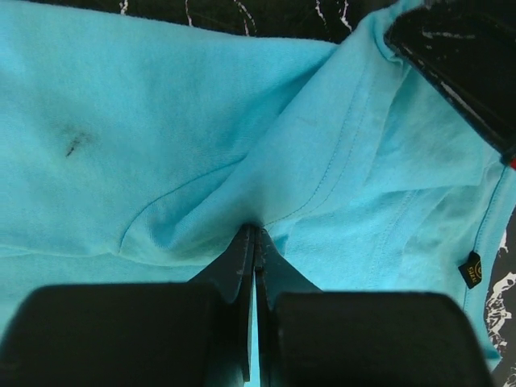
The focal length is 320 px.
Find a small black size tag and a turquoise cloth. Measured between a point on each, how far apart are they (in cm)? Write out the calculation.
Small black size tag: at (472, 269), depth: about 19.7 cm
Turquoise cloth: at (155, 136), depth: about 12.6 cm
Offset in the image plane: about 19.0 cm
Depth offset = 19.7 - 12.6 = 7.1 cm
Straight-line distance = sqrt(offset in the image plane^2 + depth offset^2) = sqrt(19.0^2 + 7.1^2) = 20.3 cm
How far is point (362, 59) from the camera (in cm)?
13.4
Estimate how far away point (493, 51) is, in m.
0.109
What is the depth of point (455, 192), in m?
0.184
